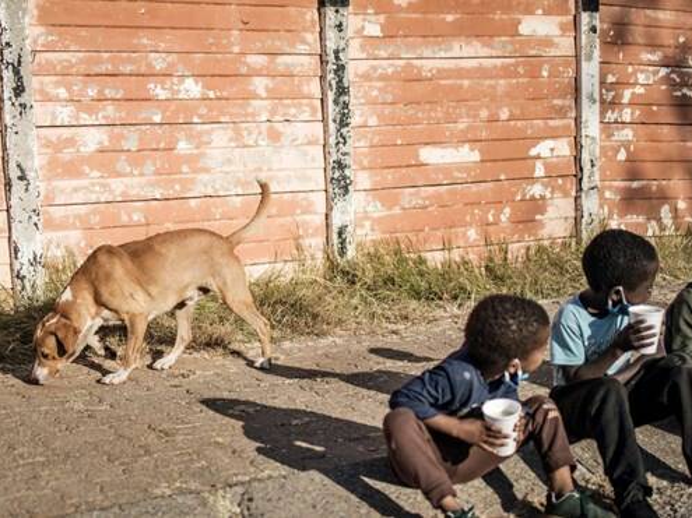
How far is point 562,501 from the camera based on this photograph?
402cm

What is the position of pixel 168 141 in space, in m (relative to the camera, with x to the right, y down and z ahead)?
(-1.32, -0.87, 7.77)

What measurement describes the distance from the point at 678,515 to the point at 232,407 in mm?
2406

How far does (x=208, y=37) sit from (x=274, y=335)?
233 cm

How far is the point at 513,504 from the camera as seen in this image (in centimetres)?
432

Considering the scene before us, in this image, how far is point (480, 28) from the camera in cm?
884

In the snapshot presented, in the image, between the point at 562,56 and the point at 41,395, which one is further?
the point at 562,56

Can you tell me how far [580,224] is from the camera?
938 cm

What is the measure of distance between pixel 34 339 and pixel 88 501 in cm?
229

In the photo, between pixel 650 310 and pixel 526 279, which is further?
pixel 526 279

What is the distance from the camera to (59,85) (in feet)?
24.2

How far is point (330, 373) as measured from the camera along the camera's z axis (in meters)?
6.36

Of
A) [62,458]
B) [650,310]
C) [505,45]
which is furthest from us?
[505,45]

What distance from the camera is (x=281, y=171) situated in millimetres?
8170

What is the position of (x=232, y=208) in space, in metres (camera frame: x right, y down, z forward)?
(-0.87, -0.39, 8.01)

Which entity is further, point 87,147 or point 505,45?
point 505,45

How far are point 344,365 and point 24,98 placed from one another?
9.59 feet

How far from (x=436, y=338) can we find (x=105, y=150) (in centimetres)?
274

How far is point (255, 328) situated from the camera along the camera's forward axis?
6.71m

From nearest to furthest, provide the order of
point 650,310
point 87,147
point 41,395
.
point 650,310
point 41,395
point 87,147

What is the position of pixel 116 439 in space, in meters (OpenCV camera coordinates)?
(-1.10, 0.87, 5.04)

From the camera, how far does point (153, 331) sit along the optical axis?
7.37 metres

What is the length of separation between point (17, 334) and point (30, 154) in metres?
1.28
